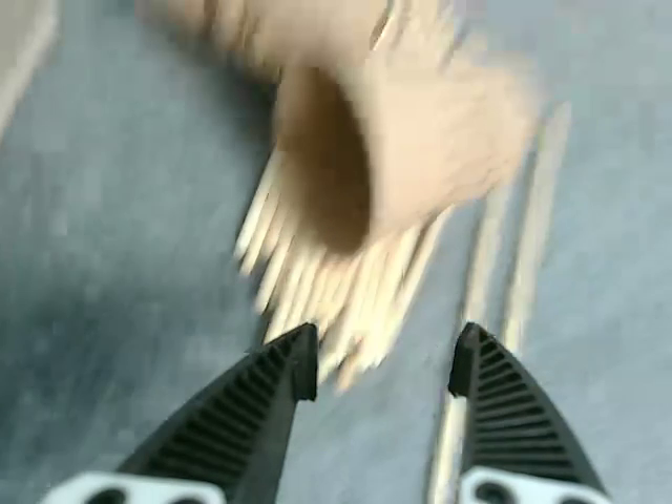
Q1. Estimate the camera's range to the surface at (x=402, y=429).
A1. 21.3 cm, roughly.

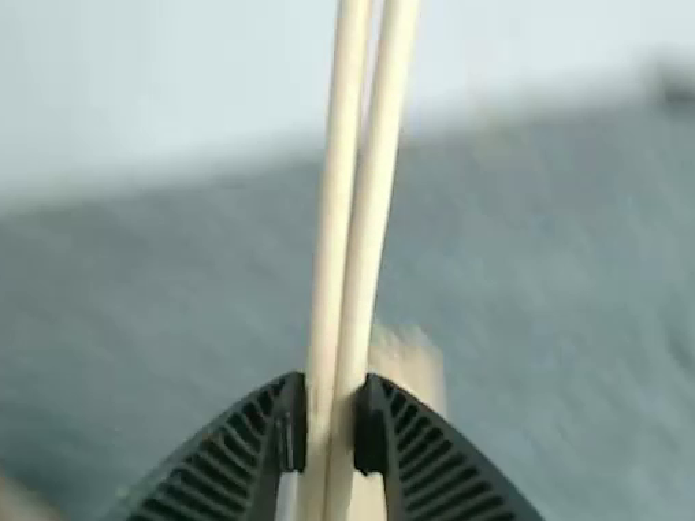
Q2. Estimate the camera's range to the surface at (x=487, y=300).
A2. 40.5 cm, roughly.

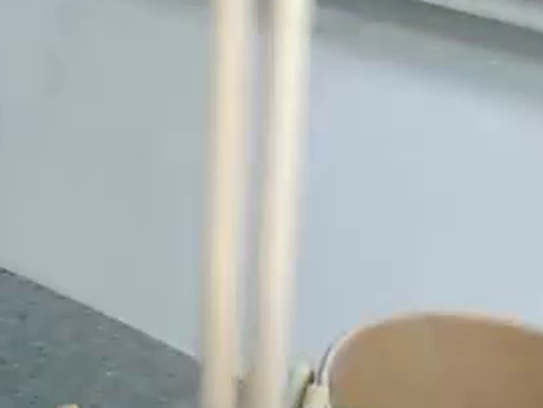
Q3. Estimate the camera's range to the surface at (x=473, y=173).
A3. 47.1 cm, roughly.

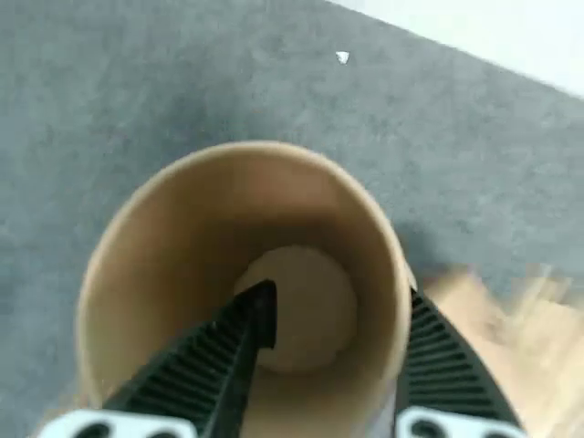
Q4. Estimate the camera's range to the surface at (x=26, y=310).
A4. 29.4 cm, roughly.

